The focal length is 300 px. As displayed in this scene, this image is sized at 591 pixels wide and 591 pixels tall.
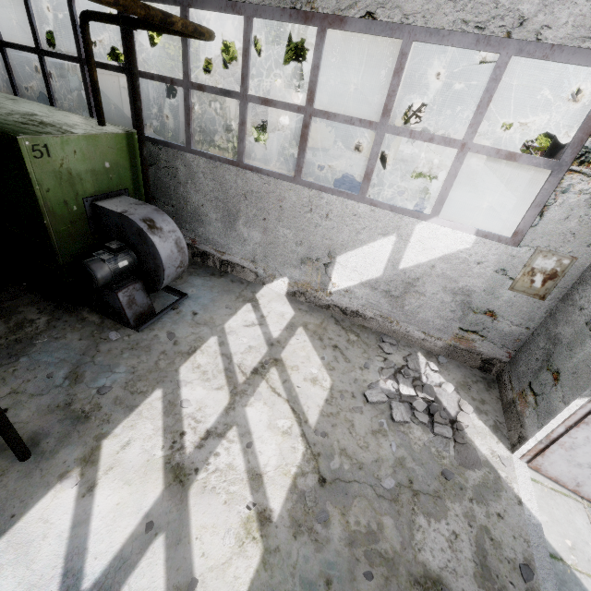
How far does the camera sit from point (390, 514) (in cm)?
370

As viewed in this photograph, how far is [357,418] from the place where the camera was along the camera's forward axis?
4746 millimetres

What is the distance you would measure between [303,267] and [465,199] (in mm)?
19018

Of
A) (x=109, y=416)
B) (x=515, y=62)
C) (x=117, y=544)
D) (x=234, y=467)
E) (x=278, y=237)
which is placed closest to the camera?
(x=117, y=544)

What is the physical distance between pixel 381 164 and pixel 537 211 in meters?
6.87

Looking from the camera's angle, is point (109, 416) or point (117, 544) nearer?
point (117, 544)

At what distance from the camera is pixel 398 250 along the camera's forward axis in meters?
5.65

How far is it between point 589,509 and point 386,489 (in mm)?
3110

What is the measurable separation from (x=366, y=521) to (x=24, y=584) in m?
3.48

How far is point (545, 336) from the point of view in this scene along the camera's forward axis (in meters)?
4.99

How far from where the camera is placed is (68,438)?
3.81 metres

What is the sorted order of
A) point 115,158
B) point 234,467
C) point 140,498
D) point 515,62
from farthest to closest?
point 515,62
point 115,158
point 234,467
point 140,498

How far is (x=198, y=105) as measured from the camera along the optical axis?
1991 cm

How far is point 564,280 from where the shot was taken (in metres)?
4.83

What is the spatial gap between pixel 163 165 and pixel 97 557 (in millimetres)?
6896

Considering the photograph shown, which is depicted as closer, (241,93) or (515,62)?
(241,93)

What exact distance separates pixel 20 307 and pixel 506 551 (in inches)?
331

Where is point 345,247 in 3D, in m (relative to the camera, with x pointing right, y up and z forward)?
(1.03, 0.99, 6.03)

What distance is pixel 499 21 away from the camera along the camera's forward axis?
12.4ft

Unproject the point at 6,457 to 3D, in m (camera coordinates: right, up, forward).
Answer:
(-3.44, -1.93, 3.52)

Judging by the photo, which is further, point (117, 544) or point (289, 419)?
point (289, 419)

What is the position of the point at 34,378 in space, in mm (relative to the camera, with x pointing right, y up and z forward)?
(-3880, -1229, 4395)

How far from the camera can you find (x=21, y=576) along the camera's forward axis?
109 inches
